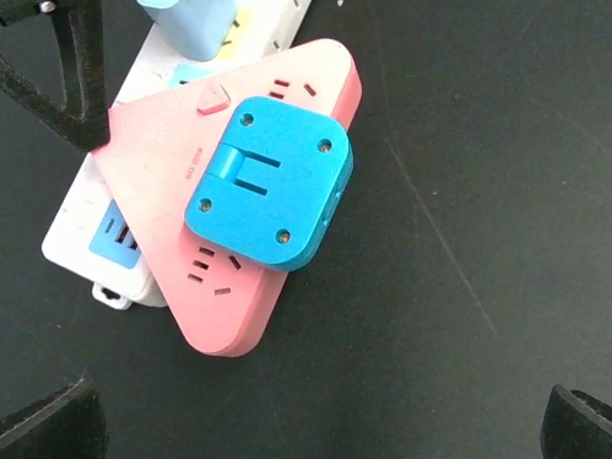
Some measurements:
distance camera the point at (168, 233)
~8.4 inches.

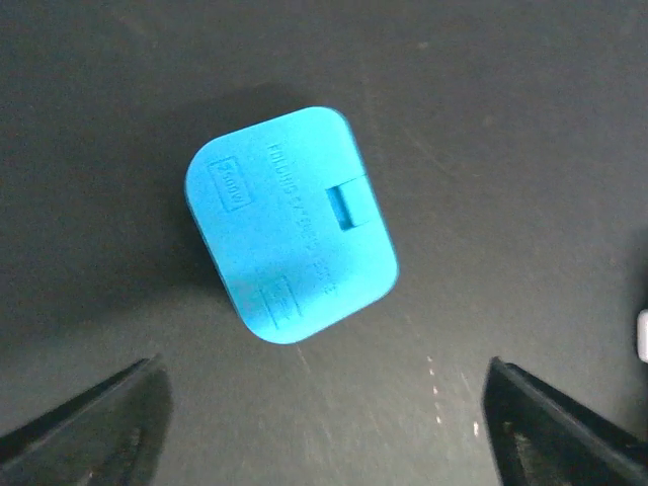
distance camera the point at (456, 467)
~6.5 inches.

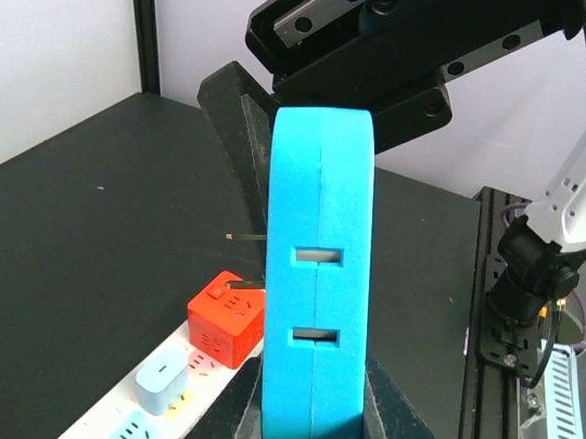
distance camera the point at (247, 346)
~16.5 inches.

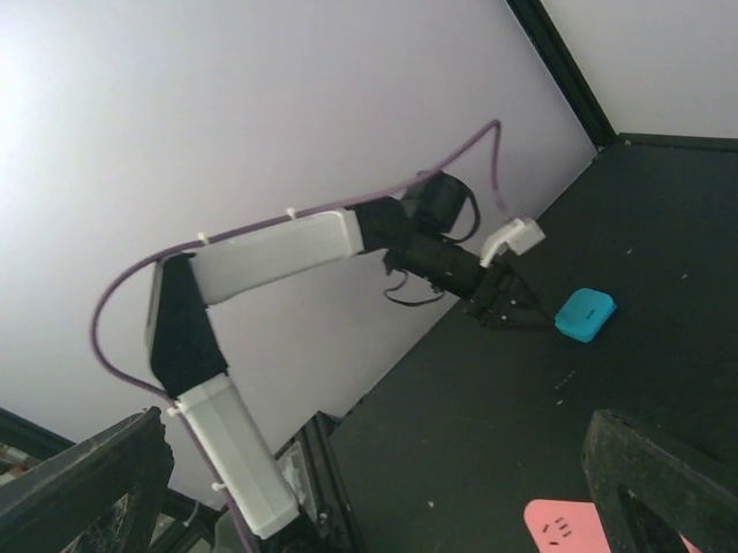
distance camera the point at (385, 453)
~26.3 inches.

